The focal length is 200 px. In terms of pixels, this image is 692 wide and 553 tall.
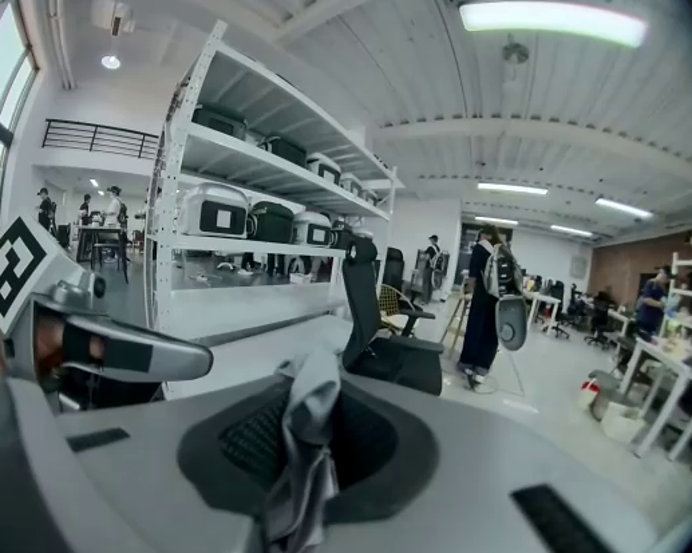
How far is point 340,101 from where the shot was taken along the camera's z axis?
1.97m

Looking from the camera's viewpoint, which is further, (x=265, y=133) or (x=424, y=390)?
(x=265, y=133)

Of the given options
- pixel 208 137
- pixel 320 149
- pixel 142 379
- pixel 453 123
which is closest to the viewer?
pixel 142 379

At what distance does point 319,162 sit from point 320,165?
22mm

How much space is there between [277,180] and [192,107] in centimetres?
68.8

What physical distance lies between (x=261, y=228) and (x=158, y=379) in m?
1.04

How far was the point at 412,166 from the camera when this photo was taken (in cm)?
370.3

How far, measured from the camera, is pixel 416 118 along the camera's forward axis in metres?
2.26

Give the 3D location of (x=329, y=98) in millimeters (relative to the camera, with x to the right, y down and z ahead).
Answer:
(-126, -2097, 1913)

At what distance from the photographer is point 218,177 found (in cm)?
107.1

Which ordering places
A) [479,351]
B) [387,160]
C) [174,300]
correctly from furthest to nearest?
[387,160] → [479,351] → [174,300]

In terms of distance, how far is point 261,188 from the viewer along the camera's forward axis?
135.2 cm

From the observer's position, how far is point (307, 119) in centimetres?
106.3

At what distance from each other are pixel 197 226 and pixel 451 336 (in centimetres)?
300.6

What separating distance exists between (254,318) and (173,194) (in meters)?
0.66

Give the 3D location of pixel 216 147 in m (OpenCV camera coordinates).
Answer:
(-0.525, -0.539, 0.645)

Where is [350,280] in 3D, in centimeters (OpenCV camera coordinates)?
(2.1, 2.1, 102.0)

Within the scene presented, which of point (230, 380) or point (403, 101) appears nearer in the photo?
point (230, 380)

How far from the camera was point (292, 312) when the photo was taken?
45.51 inches

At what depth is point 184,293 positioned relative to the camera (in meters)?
0.97

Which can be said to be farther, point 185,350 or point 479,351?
point 479,351

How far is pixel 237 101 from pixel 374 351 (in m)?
1.74

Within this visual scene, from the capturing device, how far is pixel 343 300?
1651 mm
